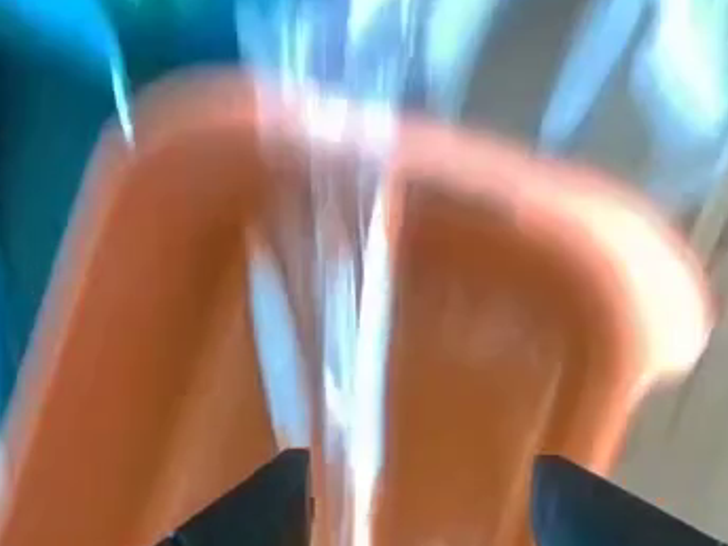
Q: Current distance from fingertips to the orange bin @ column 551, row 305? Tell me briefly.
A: Looks like 120 mm.
